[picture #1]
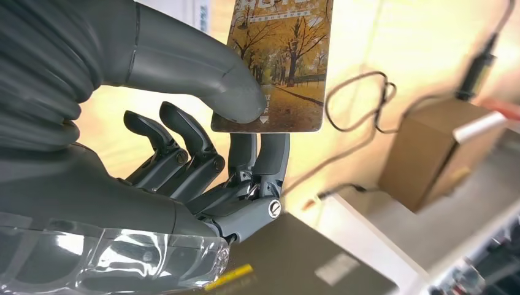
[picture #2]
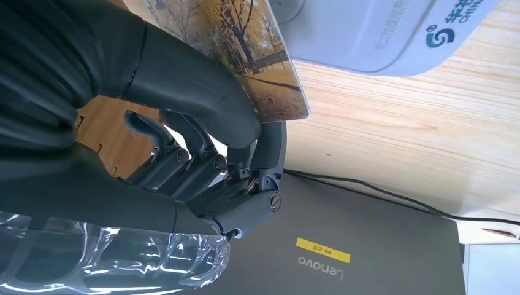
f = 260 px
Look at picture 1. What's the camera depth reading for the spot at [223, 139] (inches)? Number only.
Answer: 16.3
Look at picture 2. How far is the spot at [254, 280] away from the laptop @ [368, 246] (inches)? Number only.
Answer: 6.5
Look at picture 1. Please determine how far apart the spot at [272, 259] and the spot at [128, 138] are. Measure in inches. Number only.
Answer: 11.0
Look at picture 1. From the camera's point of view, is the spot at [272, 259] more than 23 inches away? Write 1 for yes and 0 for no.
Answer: 0
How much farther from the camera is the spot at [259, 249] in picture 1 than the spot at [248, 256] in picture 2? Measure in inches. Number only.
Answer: 3.0
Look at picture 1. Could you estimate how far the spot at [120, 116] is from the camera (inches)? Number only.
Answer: 12.3
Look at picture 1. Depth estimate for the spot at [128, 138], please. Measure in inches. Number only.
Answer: 13.0
